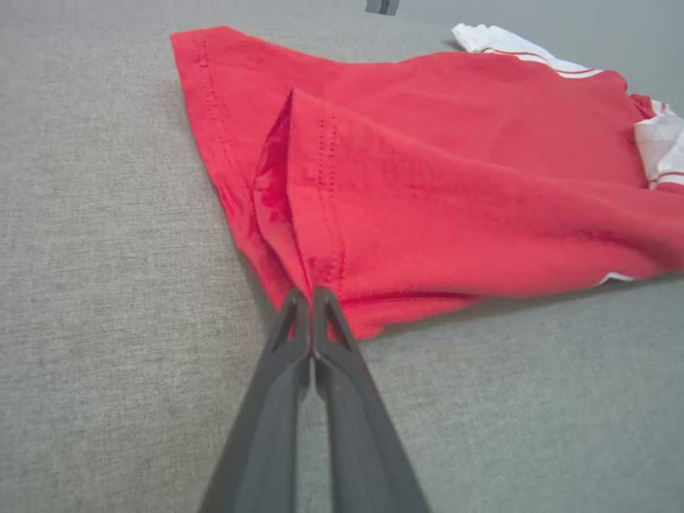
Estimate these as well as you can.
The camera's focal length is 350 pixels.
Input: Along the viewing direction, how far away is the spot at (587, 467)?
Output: 16.1 centimetres
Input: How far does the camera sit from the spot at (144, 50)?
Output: 22.5 centimetres
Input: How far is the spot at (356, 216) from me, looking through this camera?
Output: 14.7 centimetres
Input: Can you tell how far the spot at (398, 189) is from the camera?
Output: 15.4 centimetres
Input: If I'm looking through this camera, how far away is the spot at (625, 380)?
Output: 18.8 centimetres
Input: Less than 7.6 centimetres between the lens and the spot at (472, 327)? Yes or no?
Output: no
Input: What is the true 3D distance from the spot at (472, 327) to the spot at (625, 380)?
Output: 8.9 centimetres
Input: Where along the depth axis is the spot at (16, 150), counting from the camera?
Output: 15.8 centimetres
